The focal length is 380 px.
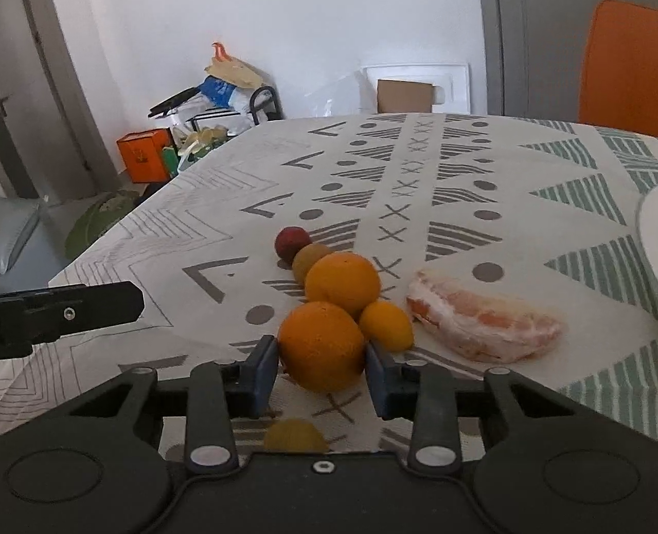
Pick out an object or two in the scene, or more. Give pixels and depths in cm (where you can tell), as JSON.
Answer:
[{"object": "red fruit", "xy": [292, 241], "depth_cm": 24.4}, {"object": "yellow-green fruit", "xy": [312, 259]}, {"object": "patterned tablecloth", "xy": [416, 171], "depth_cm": 31.2}, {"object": "peeled citrus segment", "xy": [483, 326], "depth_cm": 16.5}, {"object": "small yellow-orange fruit", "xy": [386, 326], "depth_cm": 17.6}]

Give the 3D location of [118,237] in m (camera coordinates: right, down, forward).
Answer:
(-0.205, -0.027, 0.334)

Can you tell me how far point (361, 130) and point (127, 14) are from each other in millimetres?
2228

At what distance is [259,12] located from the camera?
150.0 centimetres

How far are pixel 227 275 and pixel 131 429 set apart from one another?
0.641 feet

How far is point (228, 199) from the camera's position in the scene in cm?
34.5

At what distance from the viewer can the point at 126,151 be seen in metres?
2.245

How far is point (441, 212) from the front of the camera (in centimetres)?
25.0

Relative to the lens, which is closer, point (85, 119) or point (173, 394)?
point (173, 394)

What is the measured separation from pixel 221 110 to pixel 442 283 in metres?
1.769

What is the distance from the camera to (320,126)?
17.76 inches

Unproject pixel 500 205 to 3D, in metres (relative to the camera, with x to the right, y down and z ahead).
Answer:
(0.122, -0.043, 0.252)

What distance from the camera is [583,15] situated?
3.216 ft

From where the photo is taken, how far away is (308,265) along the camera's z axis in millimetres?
222

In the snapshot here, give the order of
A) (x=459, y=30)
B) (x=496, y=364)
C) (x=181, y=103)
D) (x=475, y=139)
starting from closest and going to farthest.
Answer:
(x=496, y=364)
(x=475, y=139)
(x=459, y=30)
(x=181, y=103)

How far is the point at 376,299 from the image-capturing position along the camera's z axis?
0.198 m

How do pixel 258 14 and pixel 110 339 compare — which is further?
pixel 258 14

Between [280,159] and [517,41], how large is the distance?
1356 mm
